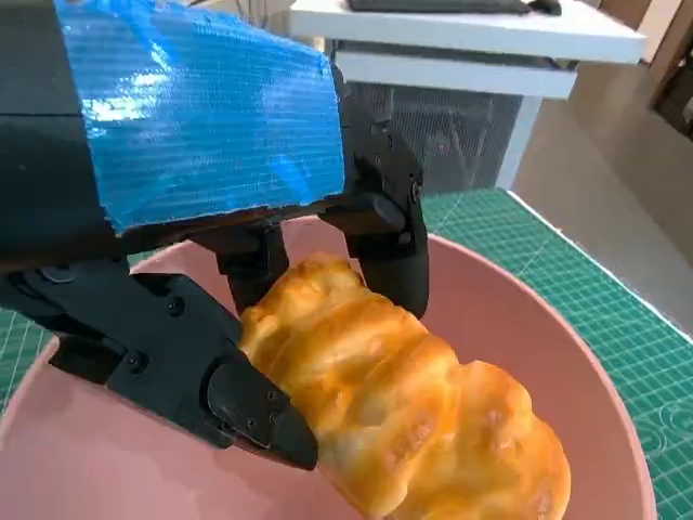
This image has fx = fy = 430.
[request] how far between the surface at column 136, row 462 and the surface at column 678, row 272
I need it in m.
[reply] About 1.772 m apart.
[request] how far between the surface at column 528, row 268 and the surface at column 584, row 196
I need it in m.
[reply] About 1.729 m apart.
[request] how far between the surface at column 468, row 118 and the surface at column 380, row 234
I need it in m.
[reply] About 1.042 m apart.
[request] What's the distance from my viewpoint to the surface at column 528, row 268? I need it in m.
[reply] About 0.344 m.
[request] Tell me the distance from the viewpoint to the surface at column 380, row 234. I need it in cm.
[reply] About 12.9 cm from the camera.
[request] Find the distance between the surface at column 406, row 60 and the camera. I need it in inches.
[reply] Looks like 32.8 in.
